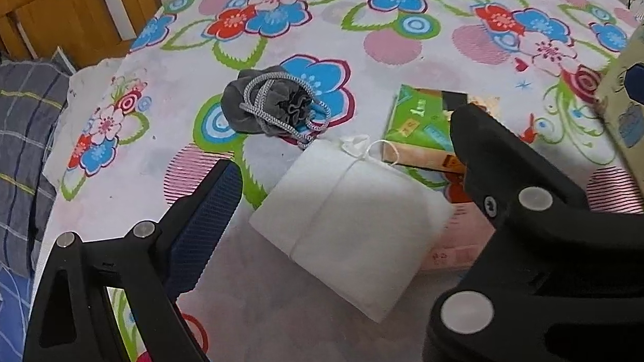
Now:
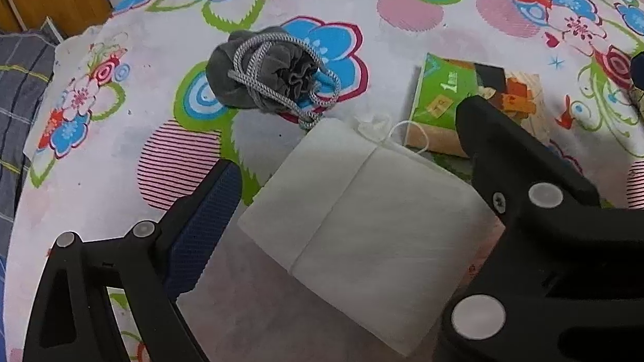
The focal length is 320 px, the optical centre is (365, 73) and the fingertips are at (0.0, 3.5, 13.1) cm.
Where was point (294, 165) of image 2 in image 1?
[292, 175]
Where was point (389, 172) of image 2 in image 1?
[365, 178]
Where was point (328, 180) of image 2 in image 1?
[318, 185]
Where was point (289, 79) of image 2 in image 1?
[288, 109]
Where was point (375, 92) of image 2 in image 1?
[360, 117]
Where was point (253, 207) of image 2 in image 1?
[261, 208]
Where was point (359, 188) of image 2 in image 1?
[341, 190]
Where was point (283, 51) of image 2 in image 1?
[283, 86]
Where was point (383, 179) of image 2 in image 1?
[360, 183]
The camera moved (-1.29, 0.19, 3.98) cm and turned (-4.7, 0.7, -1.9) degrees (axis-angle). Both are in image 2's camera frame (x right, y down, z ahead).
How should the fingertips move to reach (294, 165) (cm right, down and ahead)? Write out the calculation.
Same point in image 1: (292, 175)
Lens distortion: too large to triangulate
Estimated depth ≈ 12.7 cm
Right of the camera ≈ -3.0 cm
Down from the camera ≈ 3.8 cm
From the fingertips = (right, down, depth) − fingertips = (-3.0, 3.8, 12.7) − (0.0, 3.5, 13.1) = (-3.0, 0.3, -0.4) cm
Between the fingers? maybe
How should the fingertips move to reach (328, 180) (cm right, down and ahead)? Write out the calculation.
Same point in image 1: (318, 185)
Lens distortion: too large to triangulate
Estimated depth ≈ 11.8 cm
Right of the camera ≈ -1.4 cm
Down from the camera ≈ 4.1 cm
From the fingertips = (right, down, depth) − fingertips = (-1.4, 4.1, 11.8) − (0.0, 3.5, 13.1) = (-1.4, 0.6, -1.3) cm
Between the fingers? yes
